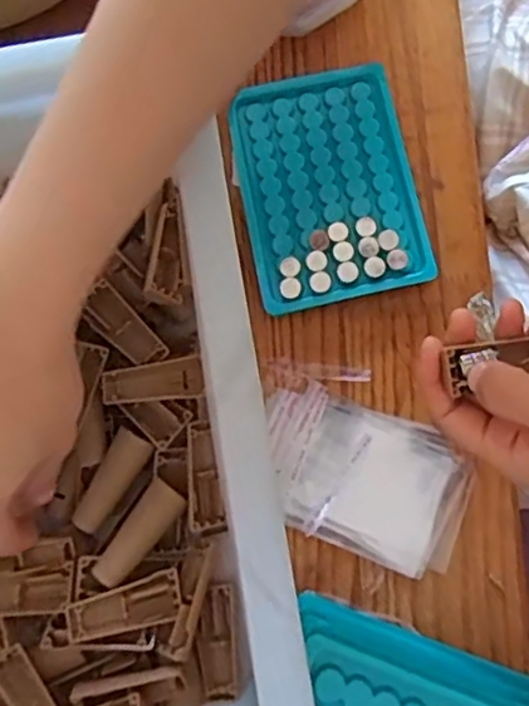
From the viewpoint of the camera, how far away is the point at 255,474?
0.300m

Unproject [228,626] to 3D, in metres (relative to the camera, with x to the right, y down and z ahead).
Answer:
(-0.015, 0.125, 0.401)

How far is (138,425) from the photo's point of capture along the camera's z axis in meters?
0.388

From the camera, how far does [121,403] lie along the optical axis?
38.1cm

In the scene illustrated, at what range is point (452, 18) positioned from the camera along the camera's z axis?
0.421 metres

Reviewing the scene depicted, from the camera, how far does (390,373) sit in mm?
411

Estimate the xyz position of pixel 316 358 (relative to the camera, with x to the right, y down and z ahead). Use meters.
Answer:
(0.029, 0.000, 0.415)

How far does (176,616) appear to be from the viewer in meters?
0.383

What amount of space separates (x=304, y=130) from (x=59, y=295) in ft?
0.654

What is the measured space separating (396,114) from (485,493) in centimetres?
21.1

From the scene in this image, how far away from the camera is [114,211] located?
0.275 metres

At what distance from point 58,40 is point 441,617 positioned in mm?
328

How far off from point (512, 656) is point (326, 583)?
96 millimetres

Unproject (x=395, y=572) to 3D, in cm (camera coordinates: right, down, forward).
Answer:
(6.7, 10.4, 40.3)

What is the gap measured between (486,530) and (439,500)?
0.029 m

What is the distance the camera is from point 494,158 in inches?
17.77

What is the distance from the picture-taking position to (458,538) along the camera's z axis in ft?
1.306

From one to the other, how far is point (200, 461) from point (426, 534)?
0.393 feet
